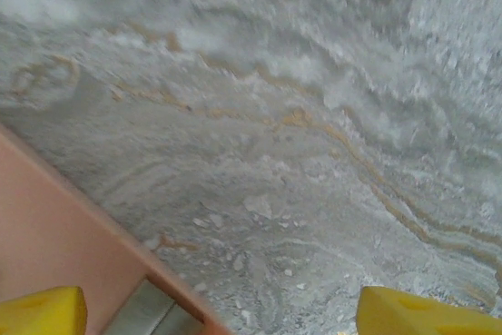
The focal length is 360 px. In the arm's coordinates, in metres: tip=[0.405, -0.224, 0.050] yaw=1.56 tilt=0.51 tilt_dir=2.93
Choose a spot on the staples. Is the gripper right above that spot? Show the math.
Staples: pixel (148, 331)
Going straight down, the gripper lands at: (211, 279)
Gap right in the image ≈ -0.021 m
Gap up in the image ≈ -0.017 m
Image right, in the arm's axes = (cos(yaw), sin(yaw)) = (cos(1.56), sin(1.56)) = (0.011, 1.000)
Image up, in the arm's axes = (-sin(yaw), cos(yaw)) = (-1.000, 0.011)
Move = gap right × image right + gap up × image up = -0.021 × (0.011, 1.000) + (-0.017) × (-1.000, 0.011) = (0.017, -0.021) m
New position = tip + move = (0.405, -0.224) + (0.017, -0.021) = (0.422, -0.245) m
Distance to move = √(0.017² + (-0.021)²) = 0.027 m
Lined up (within 0.02 m)? 0.027 ≥ 0.02, so no
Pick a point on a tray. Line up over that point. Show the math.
Tray: pixel (12, 227)
Going straight down, the gripper lands at: (211, 279)
Gap right in the image ≈ -0.065 m
Gap up in the image ≈ 0.018 m
Image right, in the arm's axes = (cos(yaw), sin(yaw)) = (cos(1.56), sin(1.56)) = (0.011, 1.000)
Image up, in the arm's axes = (-sin(yaw), cos(yaw)) = (-1.000, 0.011)
Move = gap right × image right + gap up × image up = -0.065 × (0.011, 1.000) + 0.018 × (-1.000, 0.011) = (-0.019, -0.065) m
New position = tip + move = (0.405, -0.224) + (-0.019, -0.065) = (0.386, -0.289) m
Distance to move = √((-0.019)² + (-0.065)²) = 0.068 m
Lined up to begin with (within 0.02 m)? 0.068 ≥ 0.02, so no
